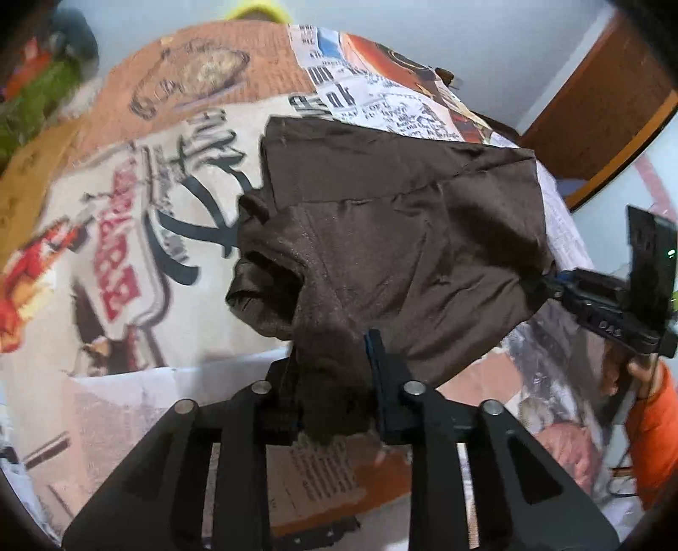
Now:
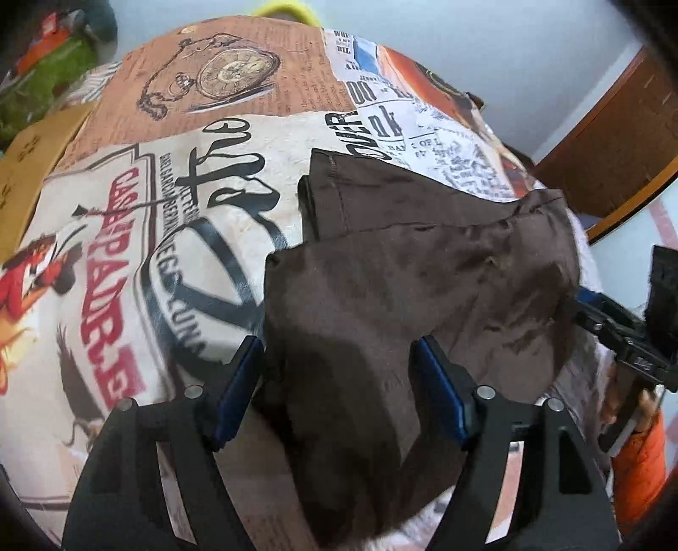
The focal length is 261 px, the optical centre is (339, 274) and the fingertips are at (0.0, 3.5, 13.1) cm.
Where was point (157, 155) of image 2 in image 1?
[150, 146]
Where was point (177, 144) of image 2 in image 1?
[166, 135]
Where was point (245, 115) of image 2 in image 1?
[222, 105]
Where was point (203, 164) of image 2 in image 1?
[188, 146]
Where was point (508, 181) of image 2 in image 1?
[458, 130]
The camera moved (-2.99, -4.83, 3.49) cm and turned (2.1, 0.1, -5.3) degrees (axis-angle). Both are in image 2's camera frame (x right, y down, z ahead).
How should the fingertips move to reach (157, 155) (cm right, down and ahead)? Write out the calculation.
Same point in image 1: (150, 146)
Lens distortion: too large to triangulate
Estimated depth ≈ 21.0 cm
Right of the camera ≈ -19.7 cm
Down from the camera ≈ -12.8 cm
Offset = (right, down, depth) - fingertips = (-19.7, -12.8, 21.0) - (0.0, 3.5, 13.1) = (-19.7, -16.3, 7.9) cm
Would closing now pinch that exact spot? no
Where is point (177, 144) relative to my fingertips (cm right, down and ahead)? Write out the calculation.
Same point in image 1: (166, 135)
Lens distortion: too large to triangulate
Estimated depth ≈ 22.0 cm
Right of the camera ≈ -17.9 cm
Down from the camera ≈ -14.3 cm
Offset = (right, down, depth) - fingertips = (-17.9, -14.3, 22.0) - (0.0, 3.5, 13.1) = (-17.9, -17.8, 8.9) cm
Would closing now pinch that exact spot? no
